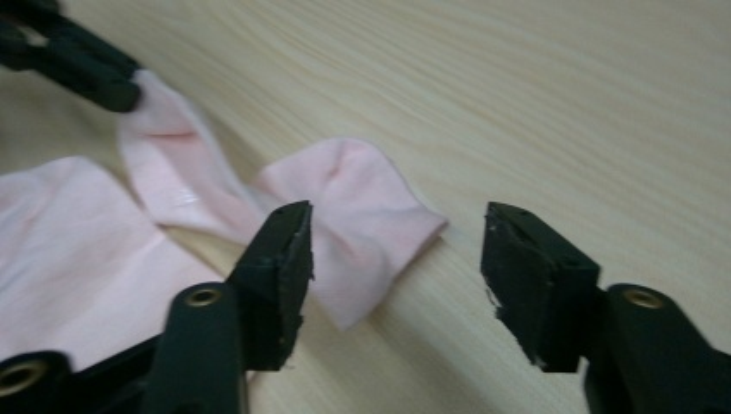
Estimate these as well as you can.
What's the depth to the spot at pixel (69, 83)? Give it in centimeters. 17.2
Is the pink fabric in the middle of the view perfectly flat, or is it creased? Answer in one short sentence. The pink fabric is creased.
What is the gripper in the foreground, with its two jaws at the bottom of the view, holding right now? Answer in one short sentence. It isn't holding anything.
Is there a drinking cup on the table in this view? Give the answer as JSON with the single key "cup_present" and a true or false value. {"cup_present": false}
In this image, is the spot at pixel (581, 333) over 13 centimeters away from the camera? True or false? False.
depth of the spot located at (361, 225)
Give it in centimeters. 16.1
